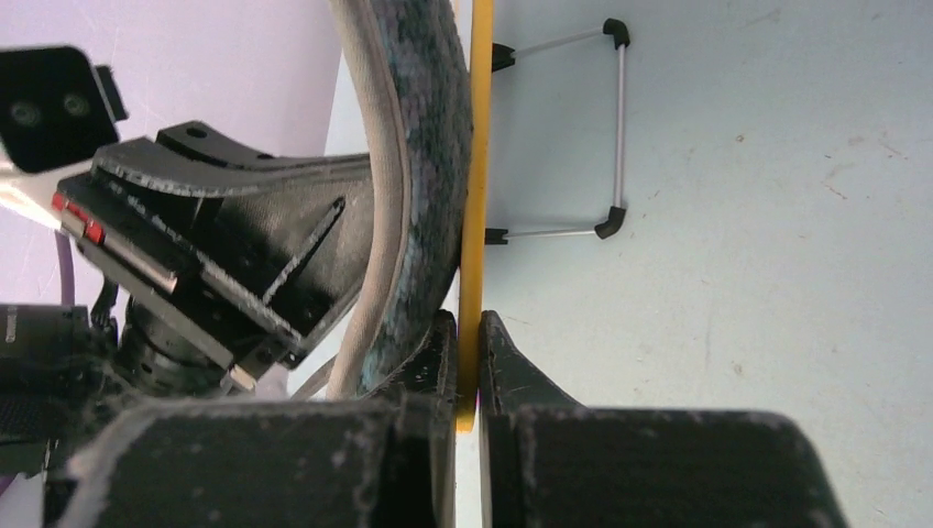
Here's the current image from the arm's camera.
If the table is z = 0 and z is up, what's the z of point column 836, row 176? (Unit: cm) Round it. It's 0 centimeters up.
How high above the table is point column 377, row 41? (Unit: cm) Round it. Its height is 25 centimeters.
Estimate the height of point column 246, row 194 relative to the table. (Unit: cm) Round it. It's 24 centimeters up.
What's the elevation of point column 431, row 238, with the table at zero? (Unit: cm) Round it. It's 23 centimeters up.
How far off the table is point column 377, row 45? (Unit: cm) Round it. Its height is 25 centimeters.
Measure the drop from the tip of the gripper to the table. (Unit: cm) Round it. The drop is 19 centimeters.
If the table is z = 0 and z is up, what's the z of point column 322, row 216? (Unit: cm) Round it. It's 22 centimeters up.
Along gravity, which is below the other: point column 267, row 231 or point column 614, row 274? Point column 614, row 274 is lower.
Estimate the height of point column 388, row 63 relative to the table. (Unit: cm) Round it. It's 25 centimeters up.
